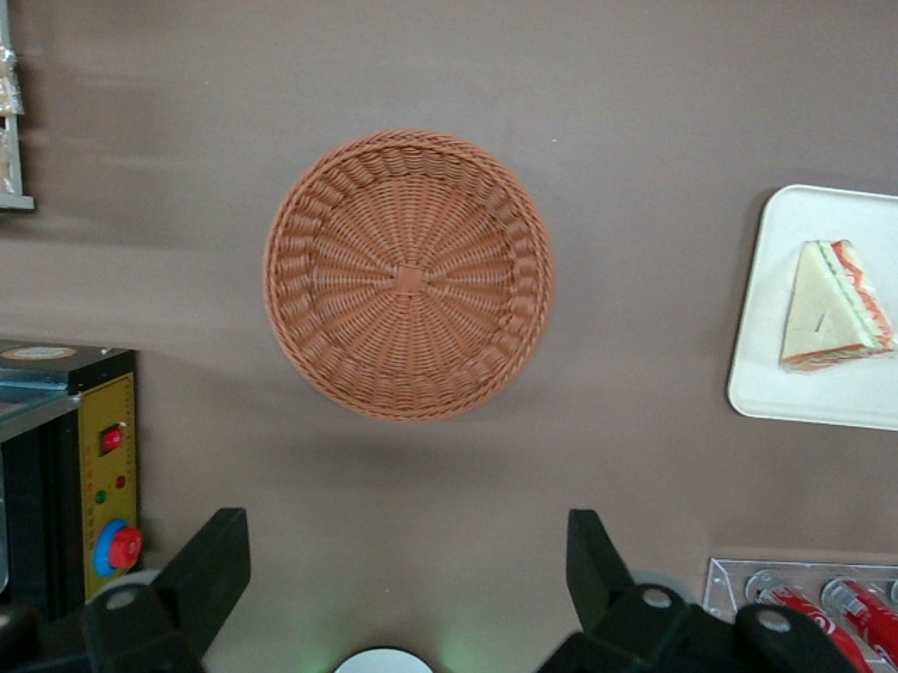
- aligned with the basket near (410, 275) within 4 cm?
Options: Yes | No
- No
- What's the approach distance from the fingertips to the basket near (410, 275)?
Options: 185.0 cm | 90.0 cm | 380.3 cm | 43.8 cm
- 43.8 cm
